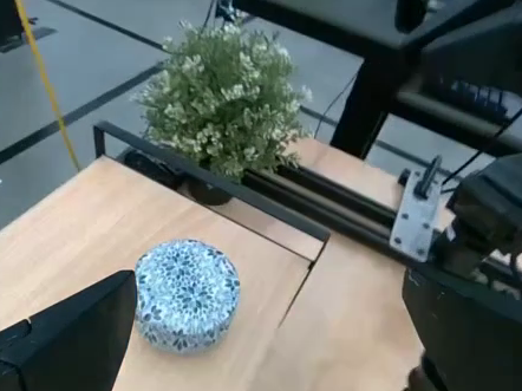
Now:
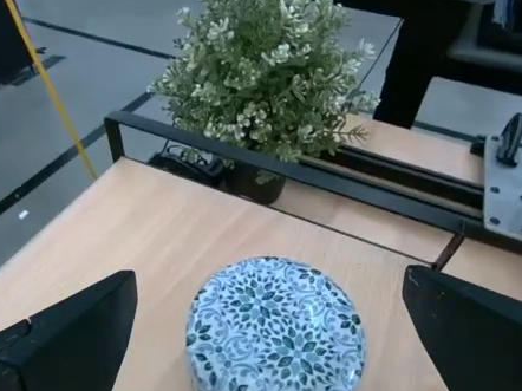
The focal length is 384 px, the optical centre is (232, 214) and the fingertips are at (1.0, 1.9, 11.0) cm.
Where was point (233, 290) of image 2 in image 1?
[164, 256]
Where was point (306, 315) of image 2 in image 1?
[205, 277]
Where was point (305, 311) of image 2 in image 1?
[205, 274]
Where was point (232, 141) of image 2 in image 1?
[191, 152]
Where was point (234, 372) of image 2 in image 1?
[155, 302]
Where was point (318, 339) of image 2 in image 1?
[209, 290]
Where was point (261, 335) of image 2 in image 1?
[176, 284]
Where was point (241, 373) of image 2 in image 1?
[159, 303]
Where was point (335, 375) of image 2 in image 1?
[215, 310]
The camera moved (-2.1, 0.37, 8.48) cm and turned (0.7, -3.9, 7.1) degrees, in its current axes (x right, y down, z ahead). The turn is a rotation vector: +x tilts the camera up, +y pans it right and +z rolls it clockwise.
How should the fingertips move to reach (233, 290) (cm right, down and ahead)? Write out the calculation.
Match in image 1: (164, 256)
Lens distortion: small
Corrected for the turn = (164, 256) rotated by (-0.7, 3.9, -7.1) degrees = (196, 267)
Shift in x = 196 - 233 = -37 px
Pixels from centre = 196 - 232 = -36 px
Depth = (focal length * move right - pixels from centre * move ahead) / shift = (384 * (-2.1) - (-36) * 8.48) / (-37) = (-806.4 - (-305.28)) / (-37) = -501.12 / (-37) = 13.5 cm
Right of the camera = (x - centre x) * depth / focal length = (233 - 232) * 13.5 / 384 = 0.0 cm
Down from the camera = (y - centre y) * depth / focal length = (290 - 214) * 13.5 / 384 = 2.7 cm
From the fingertips = (right, down, depth) - fingertips = (0.0, 2.7, 13.5) - (1.0, 1.9, 11.0) = (-1.0, 0.8, 2.5) cm
Between the fingers? no
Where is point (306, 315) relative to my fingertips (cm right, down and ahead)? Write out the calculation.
Match in image 1: (205, 277)
Lens distortion: small
Corrected for the turn = (205, 277) rotated by (-0.7, 3.9, -7.1) degrees = (239, 283)
Shift in x = 239 - 306 = -67 px
Pixels from centre = 239 - 232 = 7 px
Depth = (focal length * move right - pixels from centre * move ahead) / shift = (384 * (-2.1) - 7 * 8.48) / (-67) = (-806.4 - 59.36) / (-67) = -865.76 / (-67) = 12.9 cm
Right of the camera = (x - centre x) * depth / focal length = (306 - 232) * 12.9 / 384 = 2.5 cm
Down from the camera = (y - centre y) * depth / focal length = (315 - 214) * 12.9 / 384 = 3.4 cm
From the fingertips = (right, down, depth) - fingertips = (2.5, 3.4, 12.9) - (1.0, 1.9, 11.0) = (1.5, 1.5, 1.9) cm
Between the fingers? no
